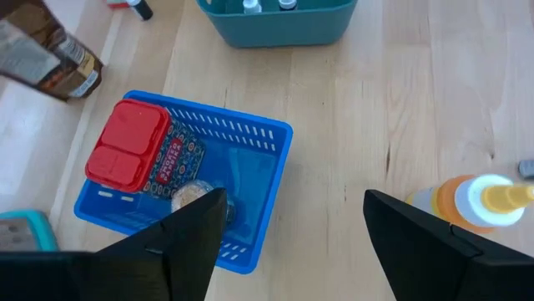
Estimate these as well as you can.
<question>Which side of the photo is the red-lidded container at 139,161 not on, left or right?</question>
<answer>Right</answer>
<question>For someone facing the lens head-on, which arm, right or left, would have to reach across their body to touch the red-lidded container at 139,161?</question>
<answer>Left</answer>
